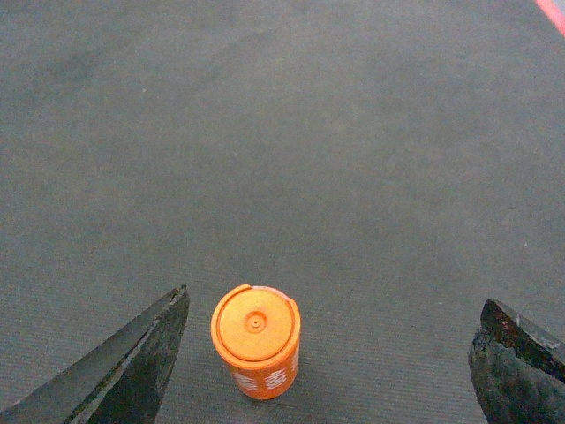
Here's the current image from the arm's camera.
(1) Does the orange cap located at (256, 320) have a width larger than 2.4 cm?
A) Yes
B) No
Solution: A
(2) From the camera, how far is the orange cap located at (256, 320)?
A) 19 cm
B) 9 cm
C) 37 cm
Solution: A
